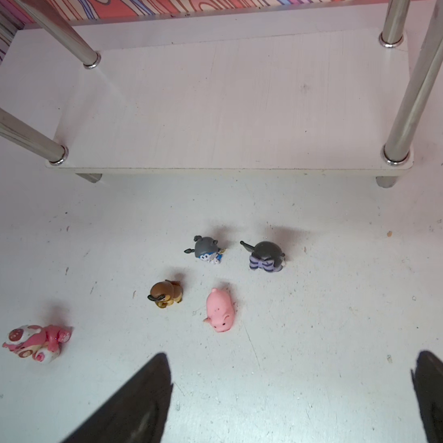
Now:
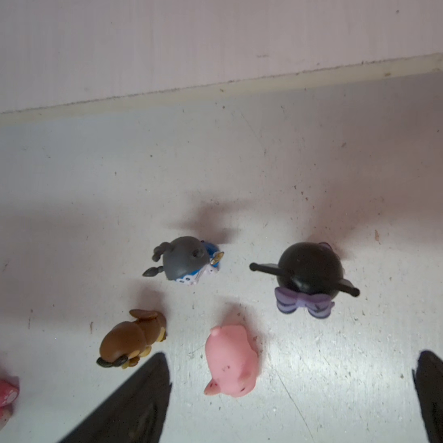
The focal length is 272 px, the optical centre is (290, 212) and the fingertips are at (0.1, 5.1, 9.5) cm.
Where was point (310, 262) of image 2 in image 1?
[269, 246]
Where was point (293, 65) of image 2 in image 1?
[269, 165]
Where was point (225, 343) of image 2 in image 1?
[218, 296]
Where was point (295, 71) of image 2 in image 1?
[269, 168]
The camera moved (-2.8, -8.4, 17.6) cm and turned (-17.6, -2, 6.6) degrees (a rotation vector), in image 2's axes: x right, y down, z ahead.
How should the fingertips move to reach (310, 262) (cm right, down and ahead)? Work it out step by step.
Match in image 1: (269, 246)
Lens distortion: small
Corrected for the turn = (269, 246) rotated by (17.6, 2, -6.6) degrees = (278, 164)
Disparity in y = 164 - 262 = -98 px
Pixels from centre = 164 - 212 = -48 px
Depth = (focal length × move down - pixels from centre × move ahead) / disparity = (272 × (-8.4) - (-48) × 17.6) / (-98) = (-2284.8 - (-844.8)) / (-98) = -1440 / (-98) = 14.7 cm
Right of the camera ≈ 1.1 cm
Down from the camera ≈ 2.5 cm
From the fingertips = (right, down, depth) - fingertips = (1.1, 2.5, 14.7) - (0.1, 5.1, 9.5) = (1.0, -2.6, 5.2) cm
If I closed now, would that point be between the fingertips? no
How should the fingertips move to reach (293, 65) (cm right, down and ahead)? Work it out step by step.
Match in image 1: (269, 165)
Lens distortion: small
Corrected for the turn = (269, 165) rotated by (17.6, 2, -6.6) degrees = (266, 74)
Disparity in x = 266 - 293 = -27 px
Pixels from centre = 266 - 290 = -24 px
Depth = (focal length × move right - pixels from centre × move ahead) / disparity = (272 × (-2.8) - (-24) × 17.6) / (-27) = (-761.6 - (-422.4)) / (-27) = -339.2 / (-27) = 12.6 cm
Right of the camera ≈ 0.1 cm
Down from the camera ≈ -6.3 cm
From the fingertips = (right, down, depth) - fingertips = (0.1, -6.3, 12.6) - (0.1, 5.1, 9.5) = (0.0, -11.4, 3.1) cm
If I closed now, would that point be between the fingertips? no
